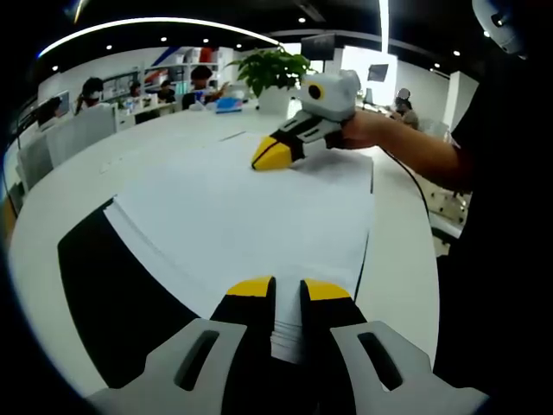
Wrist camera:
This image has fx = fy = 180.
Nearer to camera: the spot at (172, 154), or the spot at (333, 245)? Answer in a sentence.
Measured from the camera, the closer of the spot at (172, 154) and the spot at (333, 245) is the spot at (333, 245).

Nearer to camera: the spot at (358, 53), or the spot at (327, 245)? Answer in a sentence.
Measured from the camera, the closer of the spot at (358, 53) and the spot at (327, 245) is the spot at (327, 245).

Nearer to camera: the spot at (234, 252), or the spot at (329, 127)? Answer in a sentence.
Measured from the camera, the closer of the spot at (234, 252) and the spot at (329, 127) is the spot at (234, 252).

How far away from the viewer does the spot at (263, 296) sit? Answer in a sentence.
The distance between the lens and the spot at (263, 296) is 8.6cm.

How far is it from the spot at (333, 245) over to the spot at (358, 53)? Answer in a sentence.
From the spot at (333, 245) to the spot at (358, 53) it is 553.6cm.

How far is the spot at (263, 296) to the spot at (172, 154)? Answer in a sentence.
Between the spot at (263, 296) and the spot at (172, 154), the distance is 34.5cm.

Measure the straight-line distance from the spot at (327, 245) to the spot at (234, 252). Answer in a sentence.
The Euclidean distance from the spot at (327, 245) to the spot at (234, 252) measures 8.0cm.

